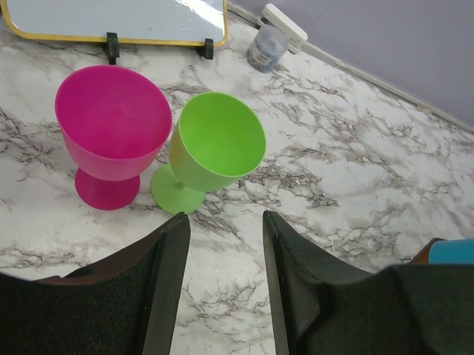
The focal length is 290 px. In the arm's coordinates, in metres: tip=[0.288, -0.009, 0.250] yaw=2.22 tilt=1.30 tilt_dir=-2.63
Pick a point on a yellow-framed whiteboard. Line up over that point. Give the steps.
Yellow-framed whiteboard: at (112, 15)
Where the gripper would land: (150, 265)
Error right in the picture ≈ -0.092 m
Error up in the picture ≈ 0.315 m
Picture right, in the arm's axes = (cos(yaw), sin(yaw)) = (cos(2.22), sin(2.22)) = (-0.605, 0.797)
Picture up, in the arm's axes = (-sin(yaw), cos(yaw)) = (-0.797, -0.605)
Move = error right * picture right + error up * picture up = -0.092 * (-0.605, 0.797) + 0.315 * (-0.797, -0.605) = (-0.195, -0.264) m
New position = tip + move = (0.288, -0.009) + (-0.195, -0.264) = (0.093, -0.273) m
Length of the move = sqrt((-0.195)^2 + (-0.264)^2) = 0.328 m
Lined up to begin with (within 0.02 m)? 0.328 >= 0.02, so no
